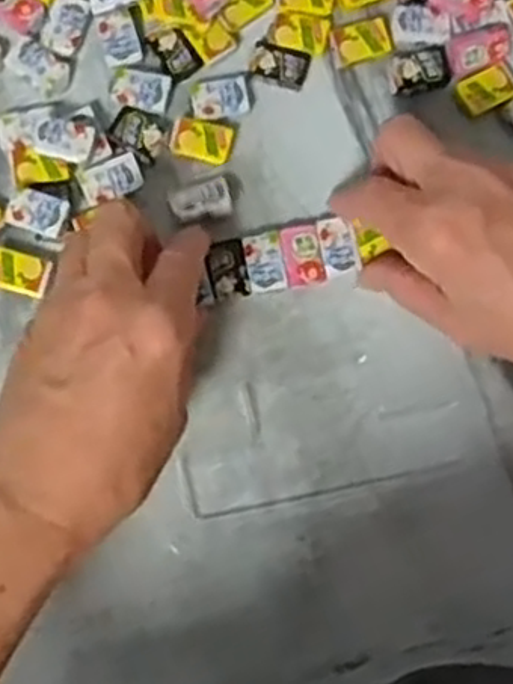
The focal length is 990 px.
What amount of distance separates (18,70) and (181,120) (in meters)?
0.078

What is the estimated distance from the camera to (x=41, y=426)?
344mm

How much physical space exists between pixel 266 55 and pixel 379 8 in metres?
0.058

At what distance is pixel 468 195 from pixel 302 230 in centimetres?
9.2

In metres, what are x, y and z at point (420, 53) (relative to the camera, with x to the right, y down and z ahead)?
(0.075, -0.132, 0.444)

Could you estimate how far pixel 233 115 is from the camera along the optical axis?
440 mm

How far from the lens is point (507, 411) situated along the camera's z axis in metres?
0.444

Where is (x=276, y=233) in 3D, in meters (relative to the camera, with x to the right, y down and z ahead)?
(0.009, -0.048, 0.436)

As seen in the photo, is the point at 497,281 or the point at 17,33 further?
the point at 17,33

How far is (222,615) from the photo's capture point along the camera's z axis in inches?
17.11

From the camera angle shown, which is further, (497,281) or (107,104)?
(107,104)

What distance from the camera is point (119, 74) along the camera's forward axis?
0.434m

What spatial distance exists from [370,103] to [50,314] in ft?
0.587

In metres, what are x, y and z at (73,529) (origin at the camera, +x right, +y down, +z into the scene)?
(-0.062, 0.062, 0.344)

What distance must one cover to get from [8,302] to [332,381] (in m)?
0.146

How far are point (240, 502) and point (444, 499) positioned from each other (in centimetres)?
8.7

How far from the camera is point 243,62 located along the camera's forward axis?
44.2 cm

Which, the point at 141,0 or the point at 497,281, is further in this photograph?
the point at 141,0

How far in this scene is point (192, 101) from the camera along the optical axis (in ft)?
1.432

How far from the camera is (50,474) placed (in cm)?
34.2

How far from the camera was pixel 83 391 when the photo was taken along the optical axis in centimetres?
35.0
